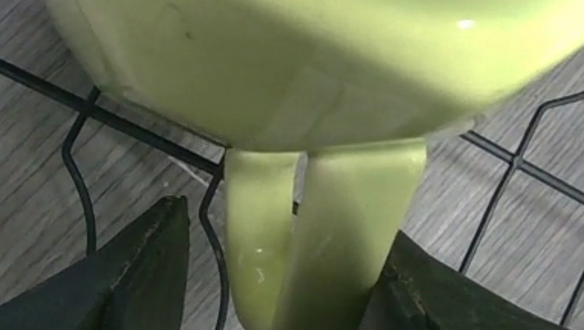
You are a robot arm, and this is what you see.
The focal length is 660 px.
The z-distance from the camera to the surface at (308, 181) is 8.1 cm.
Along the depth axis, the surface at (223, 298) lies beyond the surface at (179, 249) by 3.0 cm.
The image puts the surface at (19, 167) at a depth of 16.8 cm.
